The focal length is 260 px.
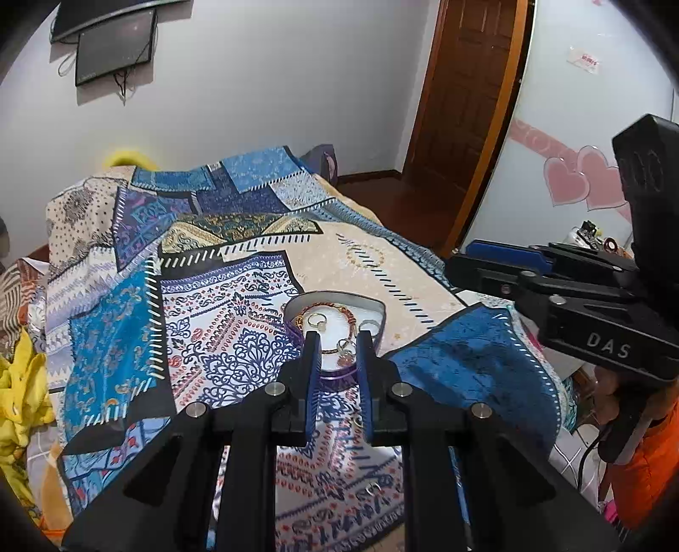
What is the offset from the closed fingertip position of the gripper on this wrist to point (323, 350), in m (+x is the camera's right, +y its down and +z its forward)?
(-0.015, 0.035, 0.098)

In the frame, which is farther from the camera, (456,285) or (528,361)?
(528,361)

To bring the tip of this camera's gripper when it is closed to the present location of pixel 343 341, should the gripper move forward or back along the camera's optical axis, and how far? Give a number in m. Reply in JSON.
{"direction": "forward", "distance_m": 0.108}

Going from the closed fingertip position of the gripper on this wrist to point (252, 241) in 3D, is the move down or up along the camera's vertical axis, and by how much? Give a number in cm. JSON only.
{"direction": "up", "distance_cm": 7.8}

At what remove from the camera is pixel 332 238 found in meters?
0.401

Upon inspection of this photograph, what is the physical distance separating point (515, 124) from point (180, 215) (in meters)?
1.241

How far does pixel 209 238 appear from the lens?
315mm

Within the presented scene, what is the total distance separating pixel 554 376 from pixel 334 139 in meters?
1.786

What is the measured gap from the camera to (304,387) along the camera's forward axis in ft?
0.267

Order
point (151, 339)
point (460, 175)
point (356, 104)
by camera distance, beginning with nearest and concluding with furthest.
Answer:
1. point (151, 339)
2. point (356, 104)
3. point (460, 175)

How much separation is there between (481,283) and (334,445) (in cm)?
16.4

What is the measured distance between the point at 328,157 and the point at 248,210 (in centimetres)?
98.7

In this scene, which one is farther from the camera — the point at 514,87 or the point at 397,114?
the point at 397,114

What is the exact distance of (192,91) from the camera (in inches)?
35.35

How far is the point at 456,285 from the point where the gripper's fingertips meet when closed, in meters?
0.070

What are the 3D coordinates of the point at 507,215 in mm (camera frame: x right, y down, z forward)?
(770, -267, 1006)

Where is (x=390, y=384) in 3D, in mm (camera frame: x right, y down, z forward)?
(17, 38, 83)

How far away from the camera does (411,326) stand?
0.278m

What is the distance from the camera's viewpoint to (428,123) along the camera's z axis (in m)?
1.737

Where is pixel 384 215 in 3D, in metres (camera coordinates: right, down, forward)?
(0.297, -0.393, 1.724)

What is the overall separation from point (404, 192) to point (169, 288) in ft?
6.730

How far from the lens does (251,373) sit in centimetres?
21.9

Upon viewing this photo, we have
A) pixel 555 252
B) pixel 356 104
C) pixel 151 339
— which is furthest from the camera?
pixel 356 104

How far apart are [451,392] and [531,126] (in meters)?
1.145

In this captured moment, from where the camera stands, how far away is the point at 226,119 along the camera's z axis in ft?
3.668

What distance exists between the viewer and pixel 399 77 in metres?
1.537

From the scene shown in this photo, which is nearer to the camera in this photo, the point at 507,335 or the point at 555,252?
the point at 555,252
